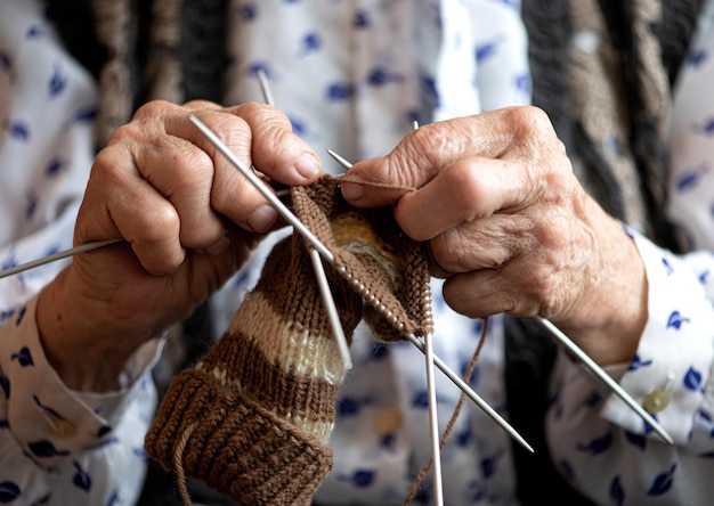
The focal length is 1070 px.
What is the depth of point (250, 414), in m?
0.422
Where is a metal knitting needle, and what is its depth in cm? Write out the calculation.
Location: (584, 359)
Endpoints: (327, 151), (673, 441)
Span in the image = √((673 − 327)² + (441 − 151)²) = 451 px
Real span ≈ 19.4 cm
Distance = focal length × real span ÷ span in the image = 1070 × 19.4 ÷ 451 = 46.0 cm
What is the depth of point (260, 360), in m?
0.426
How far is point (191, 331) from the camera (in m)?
0.548
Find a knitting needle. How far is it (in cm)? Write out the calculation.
Location: (331, 260)
Endpoints: (191, 120), (529, 448)
Span in the image = √((529 − 191)² + (448 − 120)²) = 471 px
Real span ≈ 17.7 cm
Distance = focal length × real span ÷ span in the image = 1070 × 17.7 ÷ 471 = 40.2 cm
